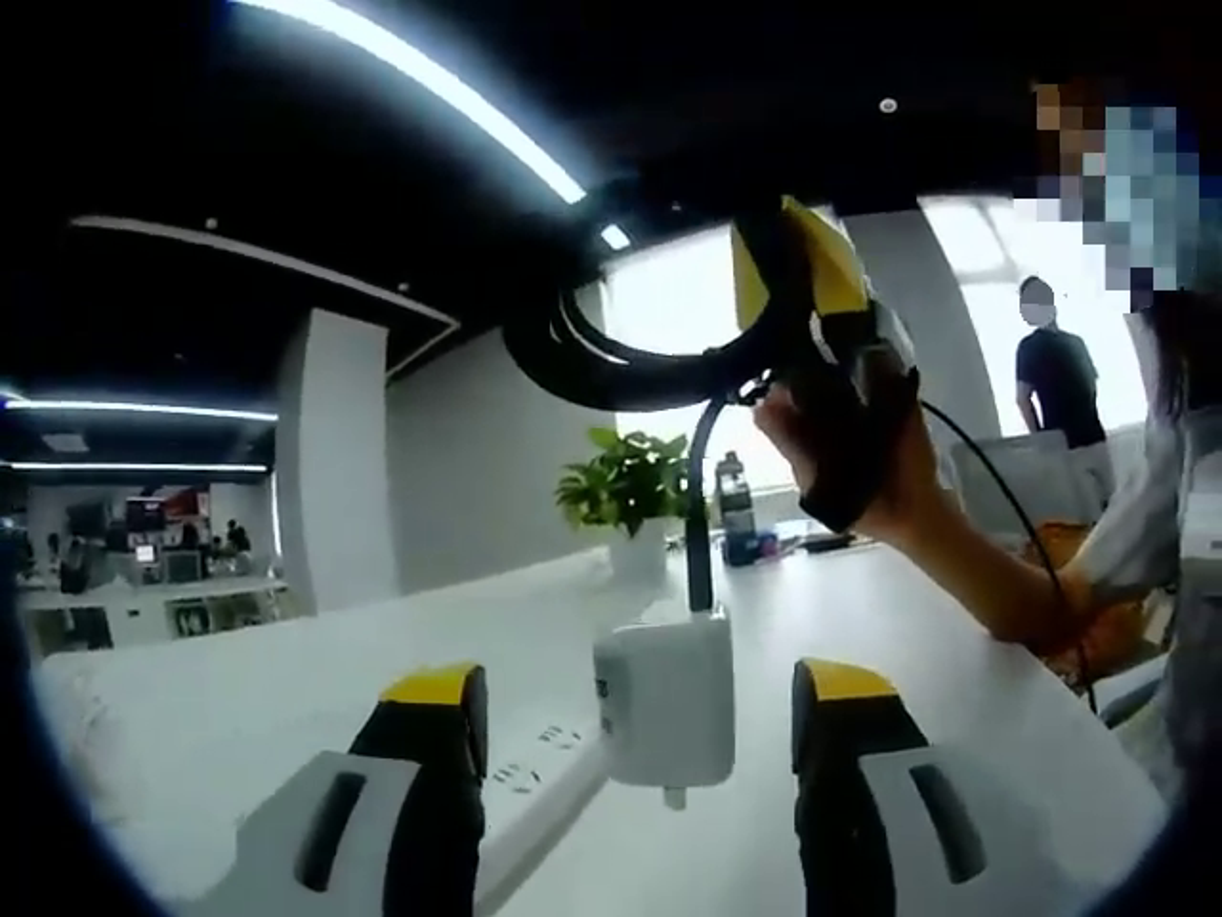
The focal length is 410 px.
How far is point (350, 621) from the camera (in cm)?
64.9
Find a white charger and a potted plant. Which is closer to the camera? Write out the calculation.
White charger: pixel (663, 669), depth ≈ 8.6 cm
Potted plant: pixel (631, 488), depth ≈ 89.6 cm
Comparison: 8.6 < 89.6
Closer to the camera: white charger
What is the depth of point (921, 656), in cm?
24.6
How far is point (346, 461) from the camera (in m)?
2.451
